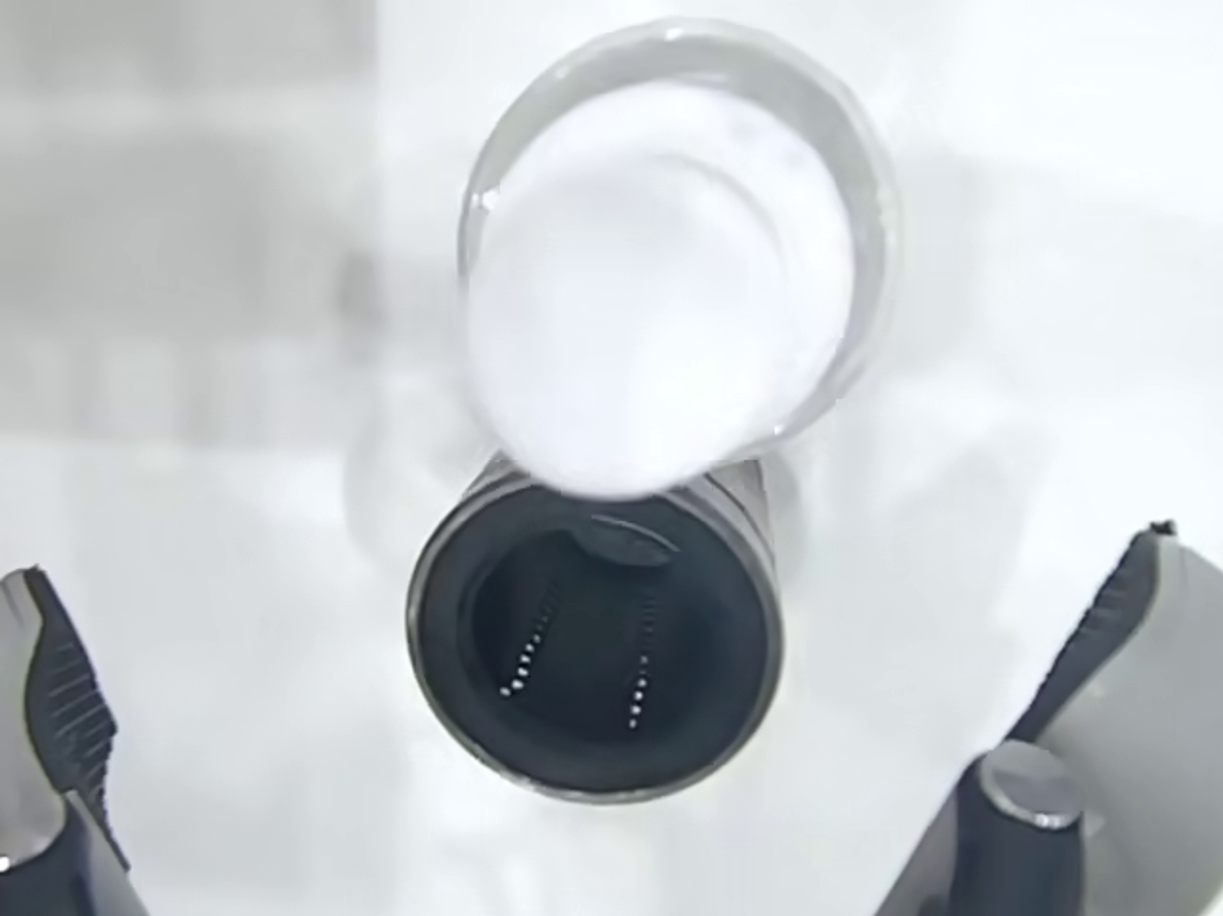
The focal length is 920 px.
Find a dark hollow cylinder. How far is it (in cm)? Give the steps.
Location: (592, 670)
Endpoints: (406, 630), (780, 636)
Span in the image = √((780 - 406)² + (636 - 630)²) = 374 px
Real span ≈ 5.1 cm
Depth = focal length · real span / span in the image = 920 · 5.1 / 374 = 12.5 cm
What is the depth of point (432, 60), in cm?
16.5
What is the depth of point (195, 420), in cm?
19.9
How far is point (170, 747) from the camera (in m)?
0.232
